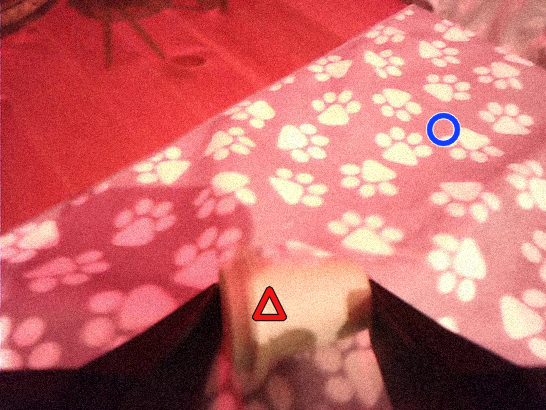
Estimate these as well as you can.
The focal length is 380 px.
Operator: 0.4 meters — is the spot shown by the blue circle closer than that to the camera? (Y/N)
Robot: Y
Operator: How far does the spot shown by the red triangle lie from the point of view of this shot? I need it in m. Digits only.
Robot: 0.101
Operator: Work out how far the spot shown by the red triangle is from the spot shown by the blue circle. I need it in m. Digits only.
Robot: 0.195
